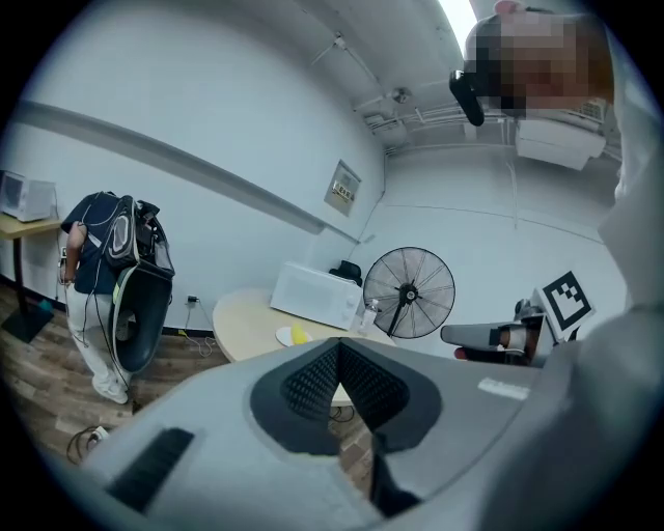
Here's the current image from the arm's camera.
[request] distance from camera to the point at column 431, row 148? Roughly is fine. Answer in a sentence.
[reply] From where the picture was taken, the point at column 431, row 148 is about 180 centimeters away.
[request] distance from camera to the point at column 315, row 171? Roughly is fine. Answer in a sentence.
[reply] From where the picture was taken, the point at column 315, row 171 is about 147 centimeters away.
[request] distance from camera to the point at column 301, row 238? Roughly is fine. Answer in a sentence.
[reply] From where the picture was taken, the point at column 301, row 238 is about 174 centimeters away.
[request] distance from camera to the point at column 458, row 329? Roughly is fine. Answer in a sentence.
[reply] From where the picture was taken, the point at column 458, row 329 is about 16 centimeters away.
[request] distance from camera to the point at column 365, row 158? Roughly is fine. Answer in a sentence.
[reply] From where the picture was taken, the point at column 365, row 158 is about 190 centimeters away.
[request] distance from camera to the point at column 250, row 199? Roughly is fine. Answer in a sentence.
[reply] From where the picture was taken, the point at column 250, row 199 is about 127 centimeters away.
